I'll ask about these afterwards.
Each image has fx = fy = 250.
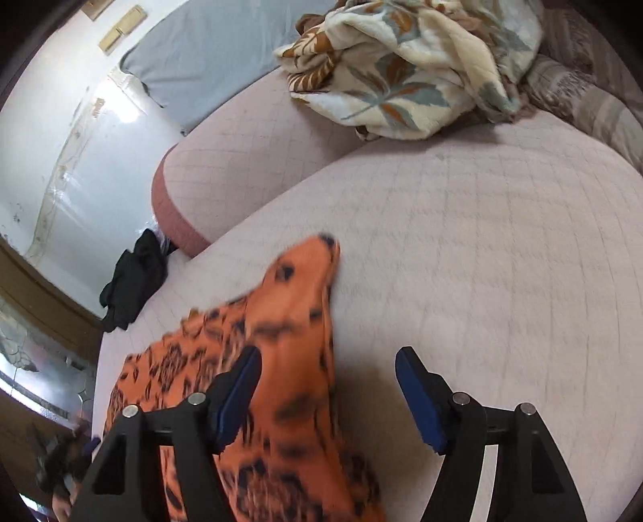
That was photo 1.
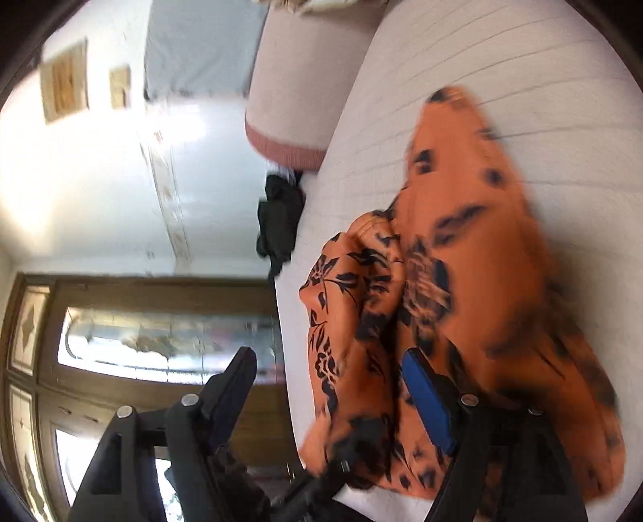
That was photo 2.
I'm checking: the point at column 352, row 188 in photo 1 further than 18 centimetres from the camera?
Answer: yep
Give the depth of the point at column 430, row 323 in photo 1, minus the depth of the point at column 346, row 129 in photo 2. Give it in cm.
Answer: -22.6 centimetres
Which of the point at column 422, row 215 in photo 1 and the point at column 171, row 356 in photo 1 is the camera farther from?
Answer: the point at column 171, row 356 in photo 1
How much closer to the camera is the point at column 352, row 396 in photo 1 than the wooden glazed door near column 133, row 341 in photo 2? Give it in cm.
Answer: 83.2 centimetres
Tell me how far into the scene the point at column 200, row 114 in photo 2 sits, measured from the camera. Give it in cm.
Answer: around 62.2 centimetres
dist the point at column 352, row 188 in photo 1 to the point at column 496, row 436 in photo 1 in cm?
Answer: around 30.0 centimetres
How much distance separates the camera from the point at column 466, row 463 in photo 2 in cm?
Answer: around 4.4 centimetres
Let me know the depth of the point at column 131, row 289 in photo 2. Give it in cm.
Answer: around 110.5 centimetres
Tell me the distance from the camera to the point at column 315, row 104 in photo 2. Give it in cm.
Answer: around 42.7 centimetres
